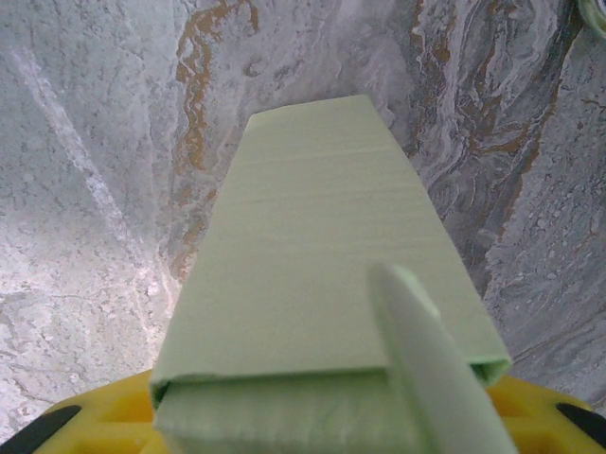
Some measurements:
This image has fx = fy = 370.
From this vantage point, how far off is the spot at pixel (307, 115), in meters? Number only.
0.12
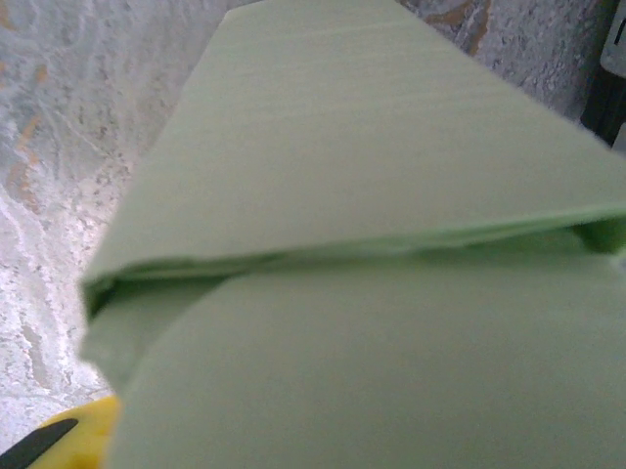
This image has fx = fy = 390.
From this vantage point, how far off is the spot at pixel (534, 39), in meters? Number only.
0.13
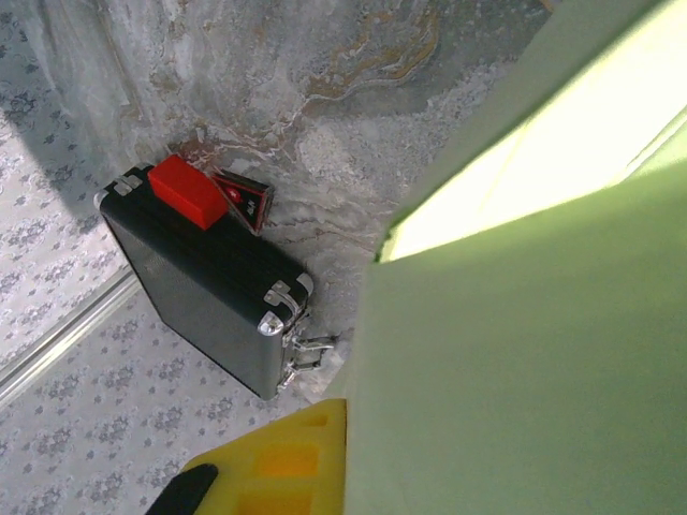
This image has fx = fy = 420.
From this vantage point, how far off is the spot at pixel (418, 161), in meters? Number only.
0.21
